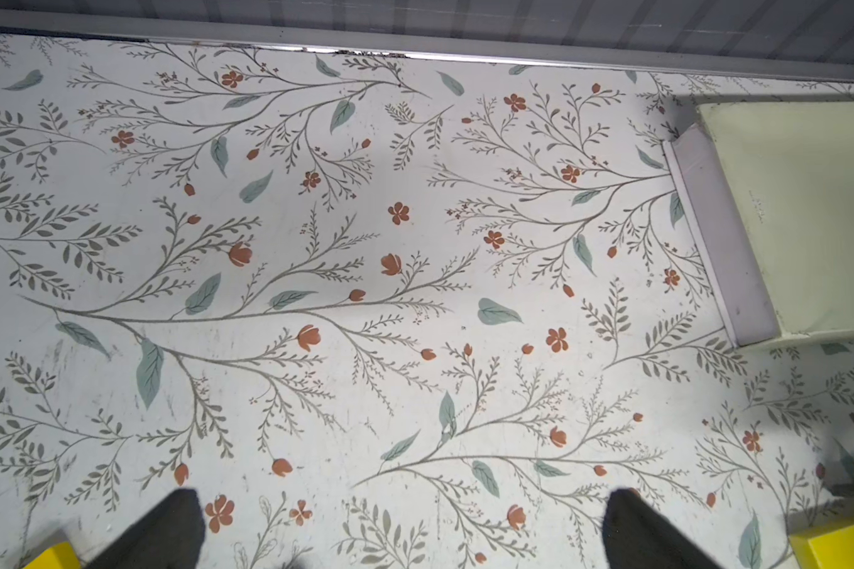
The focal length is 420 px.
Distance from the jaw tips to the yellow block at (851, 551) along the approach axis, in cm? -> ~9.1cm
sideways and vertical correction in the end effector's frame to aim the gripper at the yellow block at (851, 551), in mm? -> 269mm right, 167mm down
